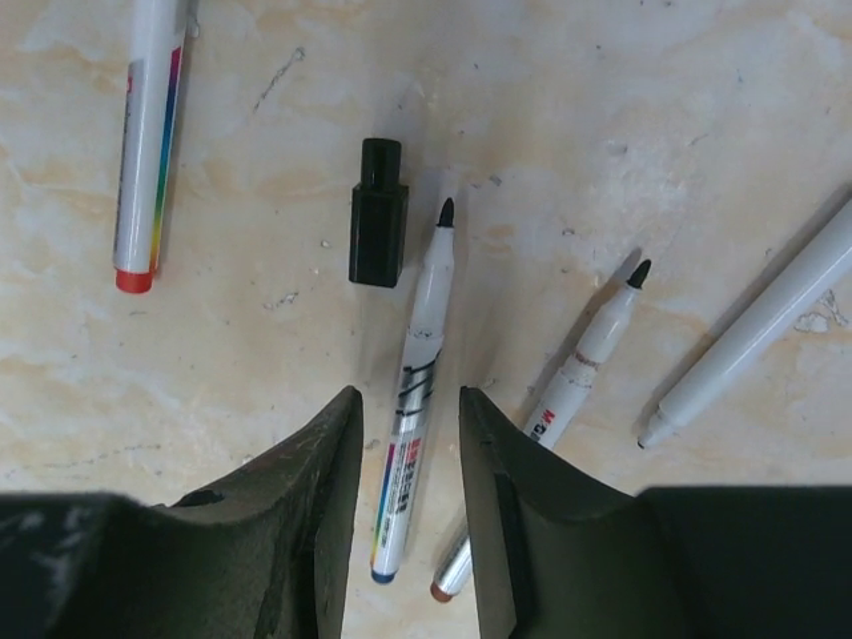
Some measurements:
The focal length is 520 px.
Estimate the actual length of the black cap near (380, 199). Round it. Say it as you would aloud. Three centimetres
narrower than 2.6 centimetres, the black cap near (380, 199)? Return a boolean. True
From where this photo was taken, how far away is the black cap near (380, 199)? Round it. Say it as you would aloud. Twelve centimetres
